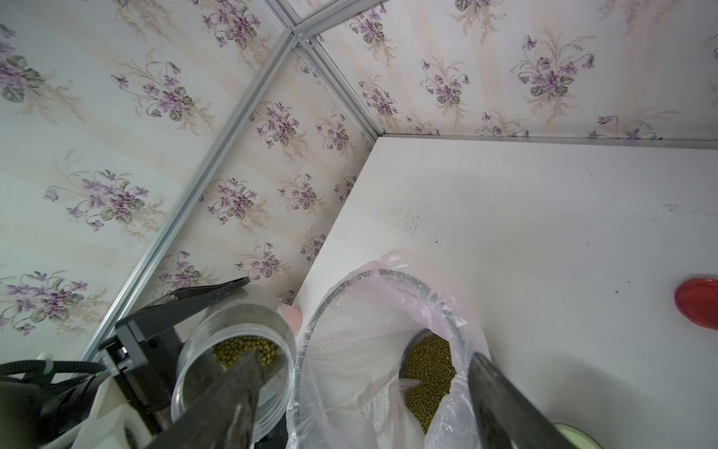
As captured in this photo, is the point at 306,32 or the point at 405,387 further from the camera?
the point at 306,32

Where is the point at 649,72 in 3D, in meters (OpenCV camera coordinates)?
(0.450, -0.219, 0.392)

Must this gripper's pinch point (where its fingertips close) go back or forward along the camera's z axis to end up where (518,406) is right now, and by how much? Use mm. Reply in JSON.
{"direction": "back", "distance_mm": 28}

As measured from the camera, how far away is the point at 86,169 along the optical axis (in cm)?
47.3

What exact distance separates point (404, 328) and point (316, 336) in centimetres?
19.1

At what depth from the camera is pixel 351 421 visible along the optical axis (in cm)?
34.0

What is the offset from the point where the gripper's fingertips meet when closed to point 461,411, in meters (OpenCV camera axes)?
(0.083, 0.096, 0.115)

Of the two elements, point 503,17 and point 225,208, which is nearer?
point 503,17

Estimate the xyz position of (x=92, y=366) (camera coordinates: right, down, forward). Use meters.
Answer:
(-0.227, 0.112, 0.211)

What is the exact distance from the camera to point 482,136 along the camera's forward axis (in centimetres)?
66.3

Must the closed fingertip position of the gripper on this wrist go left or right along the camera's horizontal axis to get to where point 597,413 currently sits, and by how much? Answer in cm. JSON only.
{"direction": "right", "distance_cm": 32.4}

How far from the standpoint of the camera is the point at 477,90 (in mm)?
573

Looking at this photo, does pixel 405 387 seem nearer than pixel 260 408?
No

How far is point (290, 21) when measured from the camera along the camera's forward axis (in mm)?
630

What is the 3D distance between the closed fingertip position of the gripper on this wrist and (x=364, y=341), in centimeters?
33.8

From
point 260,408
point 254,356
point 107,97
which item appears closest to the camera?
point 254,356

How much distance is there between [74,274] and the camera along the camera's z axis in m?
0.491

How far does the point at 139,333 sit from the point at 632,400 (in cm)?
56.7

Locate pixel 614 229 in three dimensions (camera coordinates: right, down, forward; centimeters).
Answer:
(42.0, 1.0, 41.6)

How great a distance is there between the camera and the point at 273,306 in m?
0.196

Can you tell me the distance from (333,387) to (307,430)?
5.9cm

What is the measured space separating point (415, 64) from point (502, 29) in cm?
19.7

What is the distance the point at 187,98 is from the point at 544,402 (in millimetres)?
843

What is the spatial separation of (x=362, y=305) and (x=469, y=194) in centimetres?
38.0

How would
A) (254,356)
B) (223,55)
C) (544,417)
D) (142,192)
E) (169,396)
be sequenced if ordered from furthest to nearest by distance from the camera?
(223,55)
(142,192)
(169,396)
(254,356)
(544,417)

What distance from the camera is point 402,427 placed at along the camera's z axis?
383 mm

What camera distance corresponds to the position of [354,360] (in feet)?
1.296
